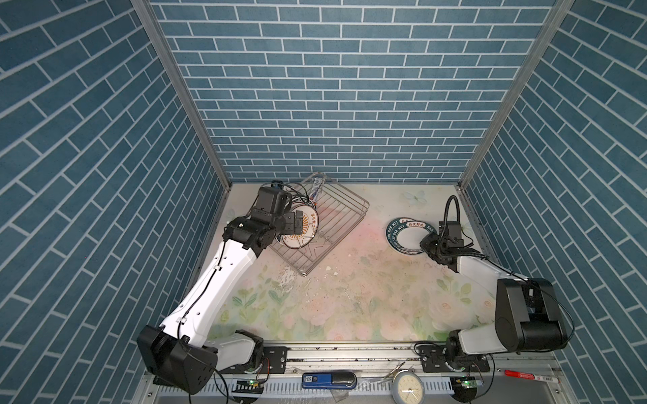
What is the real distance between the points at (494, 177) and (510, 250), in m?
0.31
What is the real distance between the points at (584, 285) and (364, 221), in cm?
69.0
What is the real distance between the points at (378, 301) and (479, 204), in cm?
68.5
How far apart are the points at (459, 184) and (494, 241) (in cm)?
34.8
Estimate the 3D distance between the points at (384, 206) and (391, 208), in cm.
3.5
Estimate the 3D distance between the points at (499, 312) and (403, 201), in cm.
74.1
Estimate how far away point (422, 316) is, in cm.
84.1
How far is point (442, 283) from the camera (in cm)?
91.5
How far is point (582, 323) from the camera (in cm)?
67.2
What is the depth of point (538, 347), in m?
0.44
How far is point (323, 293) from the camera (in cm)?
89.0
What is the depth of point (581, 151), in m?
0.67
